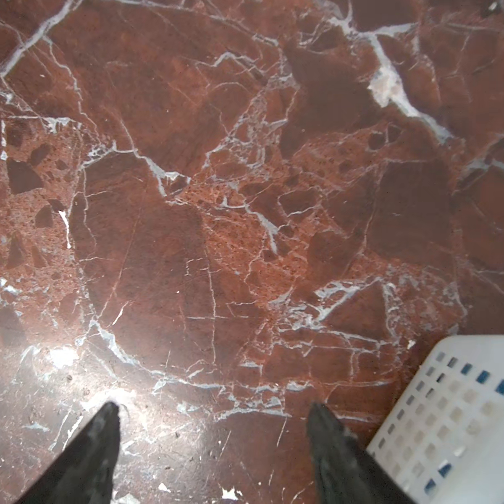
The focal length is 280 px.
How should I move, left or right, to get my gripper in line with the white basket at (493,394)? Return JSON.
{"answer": "right"}
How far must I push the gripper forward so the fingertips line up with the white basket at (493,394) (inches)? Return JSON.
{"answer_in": 0.9}
